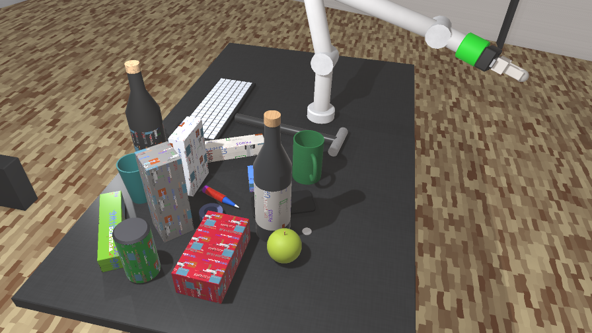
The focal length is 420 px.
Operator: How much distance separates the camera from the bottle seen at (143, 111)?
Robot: about 93 centimeters
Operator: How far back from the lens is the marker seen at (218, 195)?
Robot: about 100 centimeters
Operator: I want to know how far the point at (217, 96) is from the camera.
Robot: about 136 centimeters
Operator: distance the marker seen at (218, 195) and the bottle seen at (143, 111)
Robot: about 25 centimeters
